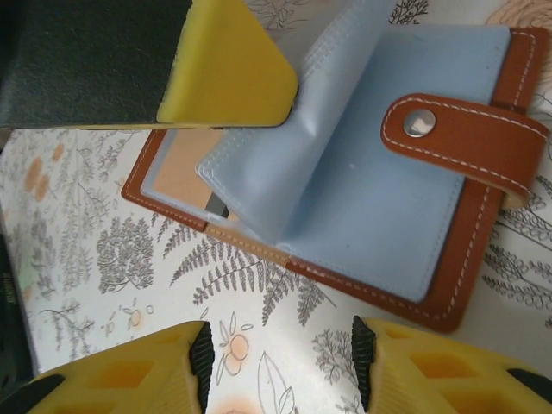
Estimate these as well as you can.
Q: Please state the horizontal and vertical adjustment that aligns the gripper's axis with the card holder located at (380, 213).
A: The sideways and vertical offset from the gripper's axis to the card holder located at (380, 213) is 1.3 inches to the right and 0.9 inches up.
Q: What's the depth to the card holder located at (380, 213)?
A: The camera is 4.3 inches from the card holder located at (380, 213).
